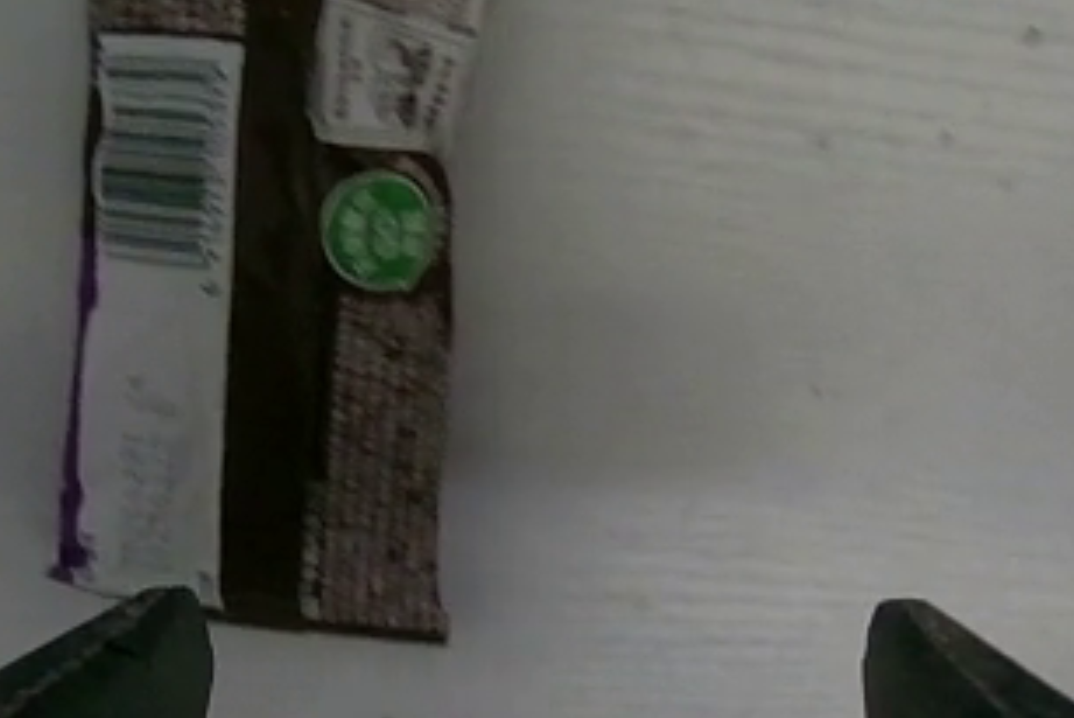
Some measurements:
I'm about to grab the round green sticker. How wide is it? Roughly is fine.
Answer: Around 0.02 meters.
